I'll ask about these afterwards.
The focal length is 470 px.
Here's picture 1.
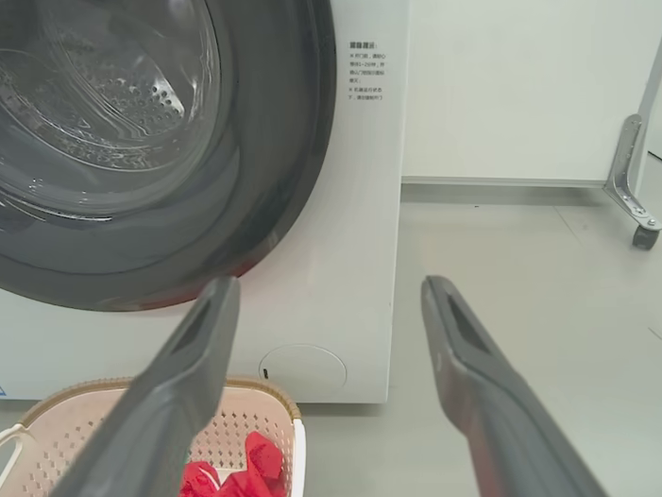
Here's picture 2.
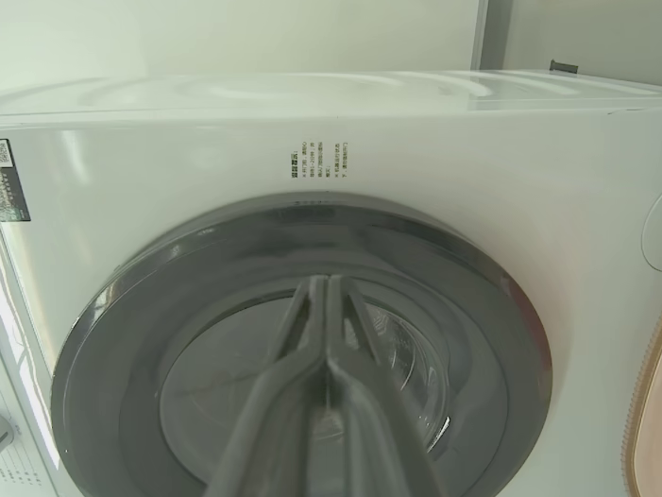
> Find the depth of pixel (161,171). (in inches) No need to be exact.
About 16 inches
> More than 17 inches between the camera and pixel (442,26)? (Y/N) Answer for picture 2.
Y
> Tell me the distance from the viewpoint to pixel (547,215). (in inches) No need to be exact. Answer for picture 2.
About 17 inches
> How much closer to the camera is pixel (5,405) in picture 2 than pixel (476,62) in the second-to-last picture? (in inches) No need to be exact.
19 inches
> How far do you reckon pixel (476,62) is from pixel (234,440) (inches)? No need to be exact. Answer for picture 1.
About 36 inches
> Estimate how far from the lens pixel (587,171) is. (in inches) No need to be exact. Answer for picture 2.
About 17 inches
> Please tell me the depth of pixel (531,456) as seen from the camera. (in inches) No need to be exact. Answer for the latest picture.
About 21 inches
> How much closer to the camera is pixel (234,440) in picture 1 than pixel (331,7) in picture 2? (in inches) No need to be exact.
17 inches
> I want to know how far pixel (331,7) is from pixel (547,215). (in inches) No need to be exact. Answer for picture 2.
About 29 inches
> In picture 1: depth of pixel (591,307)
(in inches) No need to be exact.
About 33 inches
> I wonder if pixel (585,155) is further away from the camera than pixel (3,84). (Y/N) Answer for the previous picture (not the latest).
Y
